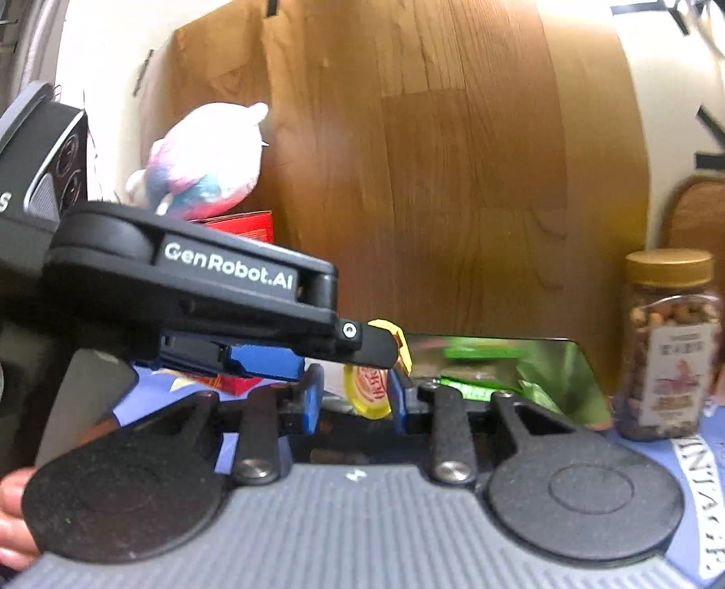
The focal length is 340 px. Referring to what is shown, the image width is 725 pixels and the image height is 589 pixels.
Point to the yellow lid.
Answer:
(369, 394)

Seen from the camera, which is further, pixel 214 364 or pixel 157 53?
pixel 157 53

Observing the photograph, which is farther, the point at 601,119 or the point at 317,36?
the point at 317,36

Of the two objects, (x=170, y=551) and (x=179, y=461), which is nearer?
(x=170, y=551)

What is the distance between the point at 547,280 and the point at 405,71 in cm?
24.0

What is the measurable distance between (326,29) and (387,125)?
0.148 metres

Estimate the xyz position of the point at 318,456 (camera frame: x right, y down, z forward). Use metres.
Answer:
(-0.022, 0.093, 0.178)

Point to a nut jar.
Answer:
(671, 345)

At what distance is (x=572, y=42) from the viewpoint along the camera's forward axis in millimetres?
193

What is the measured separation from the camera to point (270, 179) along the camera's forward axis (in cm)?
38.8

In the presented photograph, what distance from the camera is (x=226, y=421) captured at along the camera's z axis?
3.30 inches

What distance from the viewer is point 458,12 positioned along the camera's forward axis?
0.752 feet

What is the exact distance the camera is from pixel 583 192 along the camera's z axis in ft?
0.776

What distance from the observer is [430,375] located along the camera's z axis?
272 mm

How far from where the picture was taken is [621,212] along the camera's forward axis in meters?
0.224

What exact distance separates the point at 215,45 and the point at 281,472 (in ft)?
1.749

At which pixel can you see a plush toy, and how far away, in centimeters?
[213,163], 29.4 centimeters

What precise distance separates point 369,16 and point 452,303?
0.318 meters

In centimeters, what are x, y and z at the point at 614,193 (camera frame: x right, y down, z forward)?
(22.4, -8.7, 22.2)

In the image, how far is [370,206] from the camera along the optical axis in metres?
0.339
